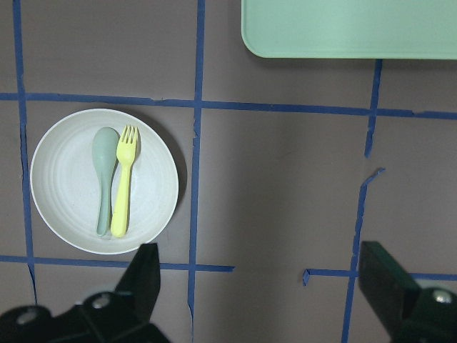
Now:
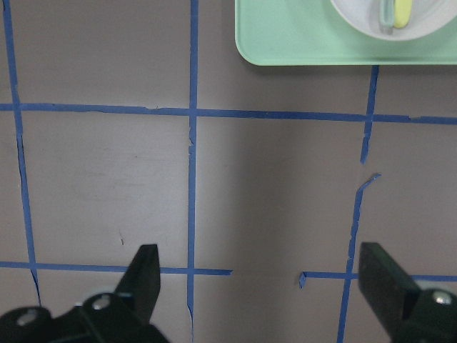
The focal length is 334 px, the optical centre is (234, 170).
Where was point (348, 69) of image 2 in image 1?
[352, 63]
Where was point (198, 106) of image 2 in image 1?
[203, 98]
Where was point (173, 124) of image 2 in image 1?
[178, 116]
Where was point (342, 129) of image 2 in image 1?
[346, 123]
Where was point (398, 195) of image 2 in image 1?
[402, 190]
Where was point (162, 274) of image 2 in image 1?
[162, 271]
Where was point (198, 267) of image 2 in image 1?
[200, 263]
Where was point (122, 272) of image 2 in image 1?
[122, 269]
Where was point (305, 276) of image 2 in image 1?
[308, 273]
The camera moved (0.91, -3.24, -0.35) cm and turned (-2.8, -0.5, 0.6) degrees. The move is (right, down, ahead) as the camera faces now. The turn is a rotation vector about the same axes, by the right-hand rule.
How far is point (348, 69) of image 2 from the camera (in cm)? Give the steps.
Match in image 1: (352, 63)
Lens distortion: small
With the camera's turn undone = (352, 63) rotated by (2.8, 0.5, -0.6) degrees = (356, 43)
Parallax in y = 43 - 69 = -26 px
Pixels from centre = 43 - 170 = -127 px
Depth = (focal length * move down - pixels from centre * move ahead) / parallax = (334 * (-3.24) - (-127) * (-0.35)) / (-26) = (-1082.16 - 44.45) / (-26) = -1126.61 / (-26) = 43.3 cm
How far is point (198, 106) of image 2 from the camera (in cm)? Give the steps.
Match in image 1: (203, 98)
Lens distortion: small
With the camera's turn undone = (203, 98) rotated by (2.8, 0.5, -0.6) degrees = (205, 81)
Parallax in y = 81 - 106 = -25 px
Pixels from centre = 81 - 170 = -89 px
Depth = (focal length * move down - pixels from centre * move ahead) / parallax = (334 * (-3.24) - (-89) * (-0.35)) / (-25) = (-1082.16 - 31.15) / (-25) = -1113.31 / (-25) = 44.5 cm
